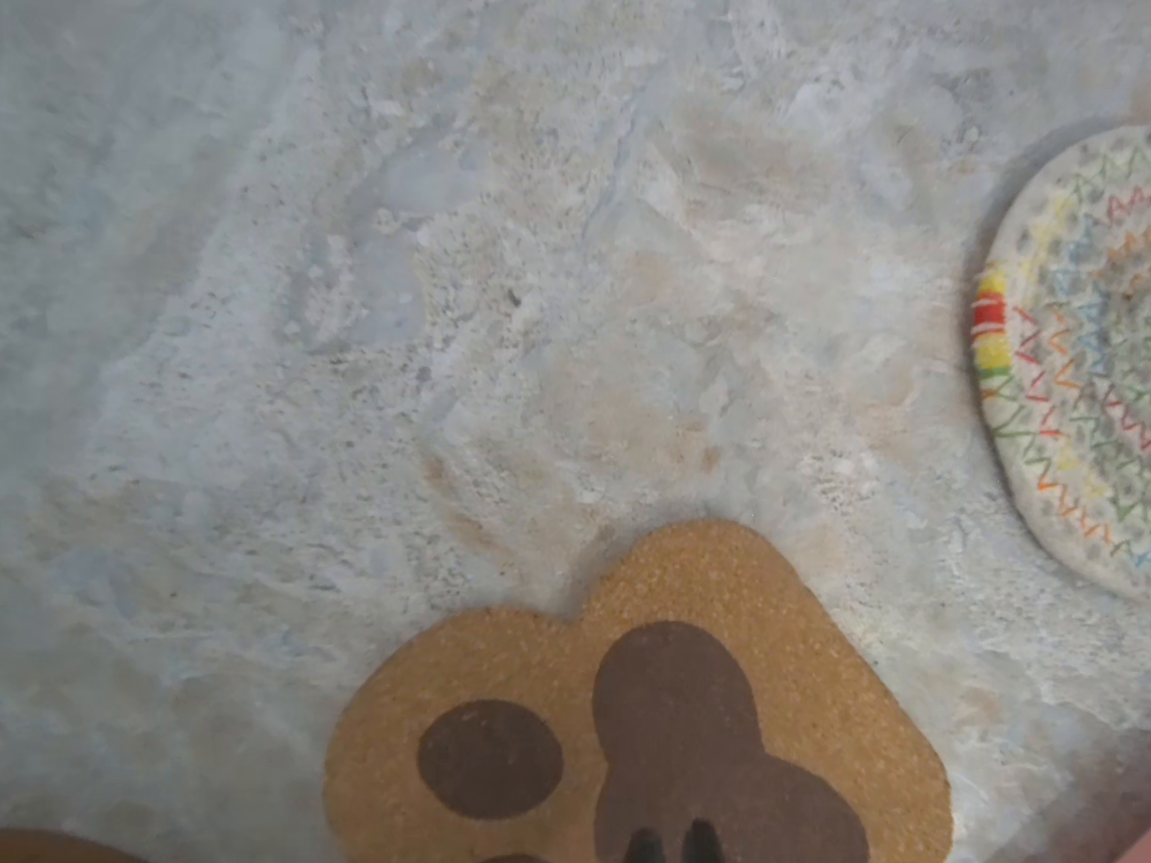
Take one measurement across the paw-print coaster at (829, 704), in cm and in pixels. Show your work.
Actual size: about 11.5 cm
Edge pixels: (325, 784), (948, 784)
Size in the image = 948 - 325 = 623 px
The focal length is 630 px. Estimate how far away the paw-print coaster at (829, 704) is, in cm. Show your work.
Distance from the camera = focal length * actual size / size in the image = 630 * 11.5 / 623 = 11.6 cm
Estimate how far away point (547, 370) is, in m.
0.12
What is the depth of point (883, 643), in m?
0.13
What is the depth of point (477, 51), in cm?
12.7
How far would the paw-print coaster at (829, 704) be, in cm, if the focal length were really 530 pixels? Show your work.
Distance from the camera = focal length * actual size / size in the image = 530 * 11.5 / 623 = 9.8 cm
